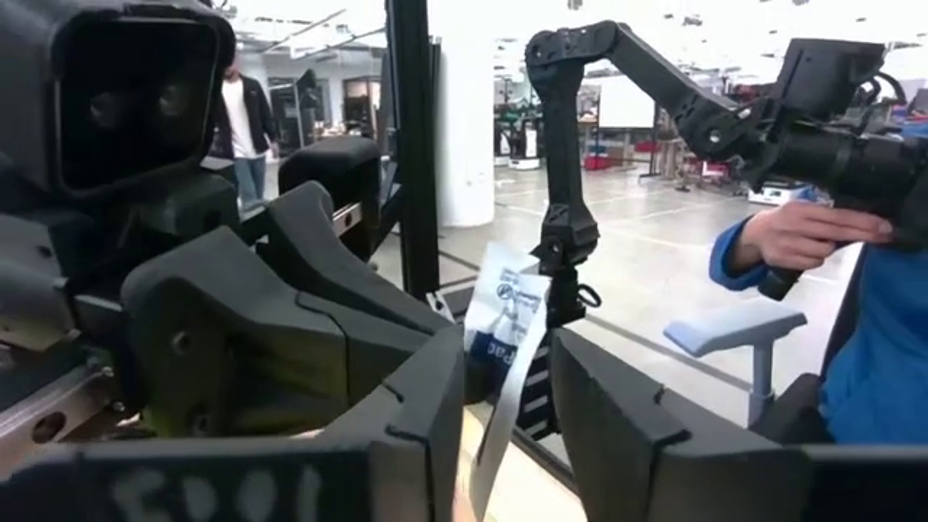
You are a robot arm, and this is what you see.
Prompt: Please tell me the depth of the white packet at (508, 311) as seen from the camera. Measure in inches. Reply in plain English.
Response: Seen from the camera, the white packet at (508, 311) lies at a depth of 4.4 inches.

Prompt: From the wrist cam's point of view, where is the white packet at (508, 311) relative to the gripper's aim, horizontally and vertically? Measure in inches. Reply in plain English.
Response: For a straight-on approach to the white packet at (508, 311), shift the end effector 0.0 inches to the left and 0.3 inches up.

